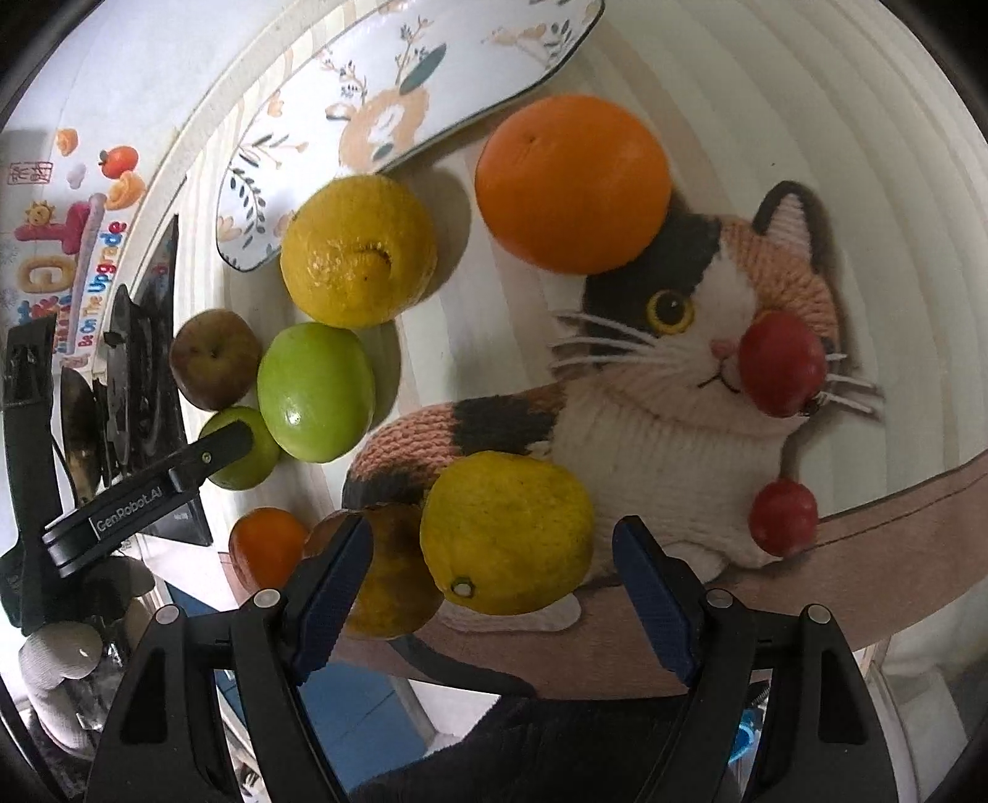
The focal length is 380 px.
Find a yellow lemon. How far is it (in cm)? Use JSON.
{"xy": [505, 530], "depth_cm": 10.0}
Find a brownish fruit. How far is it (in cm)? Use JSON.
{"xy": [390, 579], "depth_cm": 13.1}
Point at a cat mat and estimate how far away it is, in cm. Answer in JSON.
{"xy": [678, 395], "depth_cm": 12.2}
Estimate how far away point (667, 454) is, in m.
0.126
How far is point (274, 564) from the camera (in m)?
0.180
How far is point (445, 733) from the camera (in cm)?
131.7
